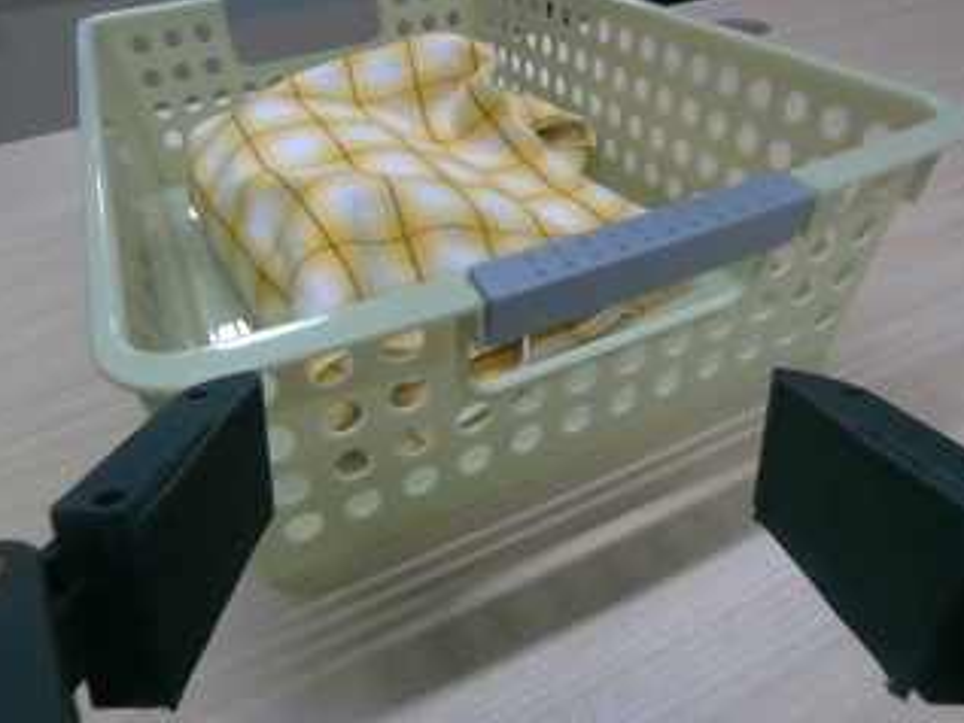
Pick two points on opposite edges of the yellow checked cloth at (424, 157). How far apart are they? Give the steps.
Real size ≈ 16.0 cm
Edge pixels: (209, 231), (560, 111)
Size in the image = √((560 - 209)² + (231 - 111)²) = 371 px
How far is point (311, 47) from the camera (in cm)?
153.5
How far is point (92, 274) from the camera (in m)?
0.133
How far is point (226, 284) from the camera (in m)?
0.273
